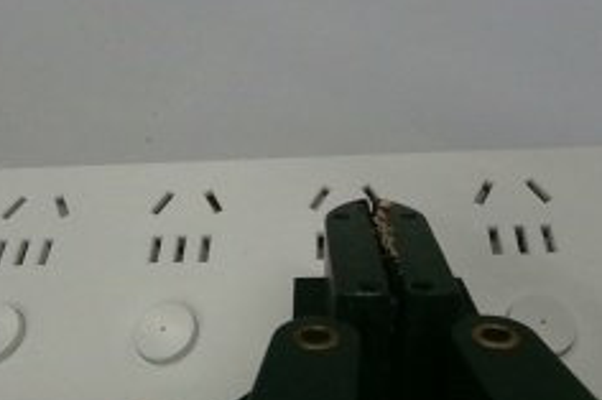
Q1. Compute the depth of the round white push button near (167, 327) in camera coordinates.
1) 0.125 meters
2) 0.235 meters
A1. 1) 0.125 meters

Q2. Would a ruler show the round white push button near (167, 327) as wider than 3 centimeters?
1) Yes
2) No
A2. 2) No

